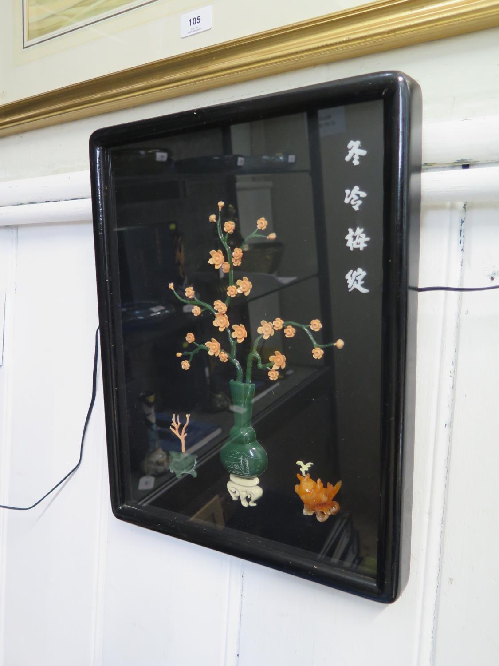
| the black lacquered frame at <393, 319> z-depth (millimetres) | 830 |
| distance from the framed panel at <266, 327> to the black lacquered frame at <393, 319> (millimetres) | 176 |
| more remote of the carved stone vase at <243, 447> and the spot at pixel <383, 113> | carved stone vase at <243, 447> |
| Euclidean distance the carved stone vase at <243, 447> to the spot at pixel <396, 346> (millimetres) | 262 |
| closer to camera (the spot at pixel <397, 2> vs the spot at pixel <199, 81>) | spot at pixel <397, 2> |
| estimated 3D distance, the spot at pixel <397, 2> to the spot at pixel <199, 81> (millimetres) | 291 |
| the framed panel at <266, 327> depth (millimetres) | 930 |
